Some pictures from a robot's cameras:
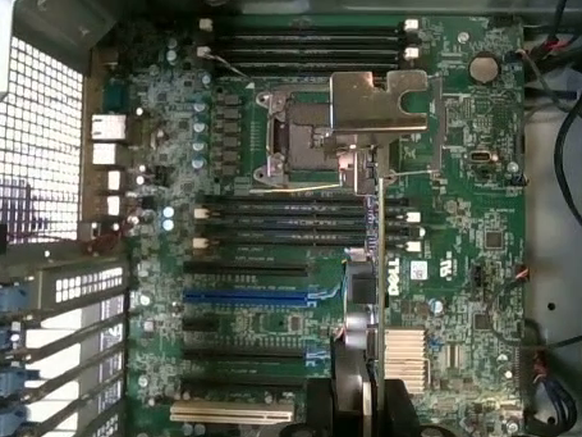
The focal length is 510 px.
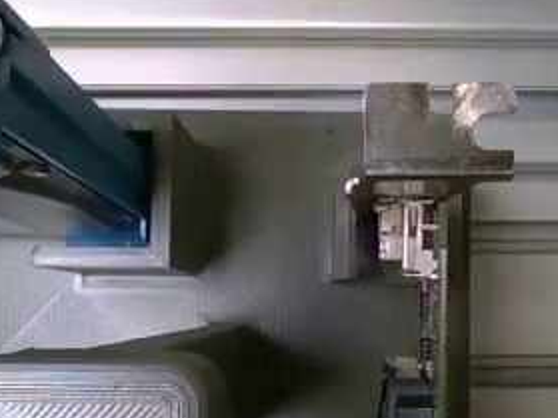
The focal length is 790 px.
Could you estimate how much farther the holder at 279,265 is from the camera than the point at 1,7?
Roughly 12 cm
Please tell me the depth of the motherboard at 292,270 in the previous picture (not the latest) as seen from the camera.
Roughly 36 cm
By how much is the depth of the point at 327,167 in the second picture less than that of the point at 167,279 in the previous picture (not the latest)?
15 cm
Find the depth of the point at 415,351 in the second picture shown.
Roughly 22 cm
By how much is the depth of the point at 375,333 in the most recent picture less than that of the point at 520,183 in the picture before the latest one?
13 cm
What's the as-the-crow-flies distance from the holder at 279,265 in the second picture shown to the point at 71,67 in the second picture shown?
Roughly 9 cm
